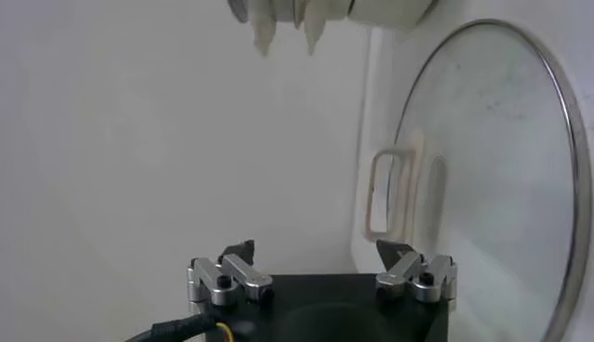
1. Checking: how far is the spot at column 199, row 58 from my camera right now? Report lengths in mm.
670
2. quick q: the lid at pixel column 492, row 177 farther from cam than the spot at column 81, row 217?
no
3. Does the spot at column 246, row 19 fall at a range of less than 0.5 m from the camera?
yes
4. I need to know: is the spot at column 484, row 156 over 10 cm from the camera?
yes
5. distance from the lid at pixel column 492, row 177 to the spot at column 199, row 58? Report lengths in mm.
634
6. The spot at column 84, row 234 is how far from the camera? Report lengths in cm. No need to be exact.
73
